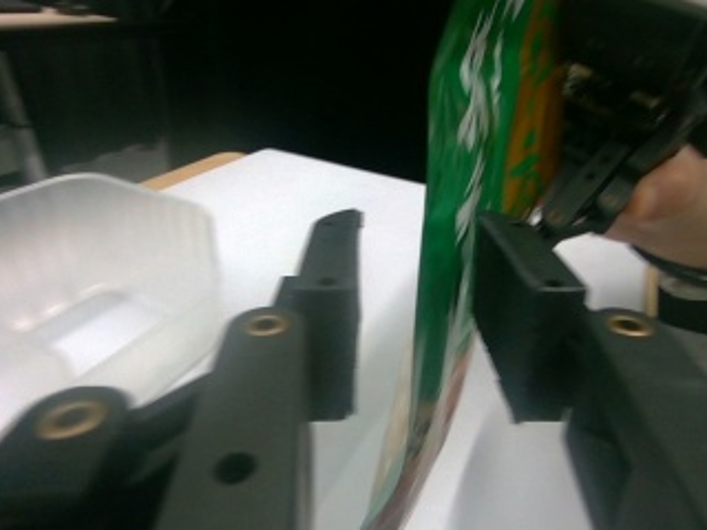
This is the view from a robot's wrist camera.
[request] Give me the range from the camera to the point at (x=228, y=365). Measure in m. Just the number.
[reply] 0.07
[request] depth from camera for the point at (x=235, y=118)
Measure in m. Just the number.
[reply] 1.34
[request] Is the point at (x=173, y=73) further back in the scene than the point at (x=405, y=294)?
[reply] Yes
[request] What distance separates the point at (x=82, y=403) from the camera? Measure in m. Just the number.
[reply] 0.06
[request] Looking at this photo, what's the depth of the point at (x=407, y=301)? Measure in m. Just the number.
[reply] 0.39
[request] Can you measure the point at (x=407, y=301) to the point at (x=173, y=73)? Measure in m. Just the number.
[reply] 1.32
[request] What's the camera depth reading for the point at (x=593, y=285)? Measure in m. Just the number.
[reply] 0.41
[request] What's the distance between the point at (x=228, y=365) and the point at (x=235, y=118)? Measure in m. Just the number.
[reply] 1.37
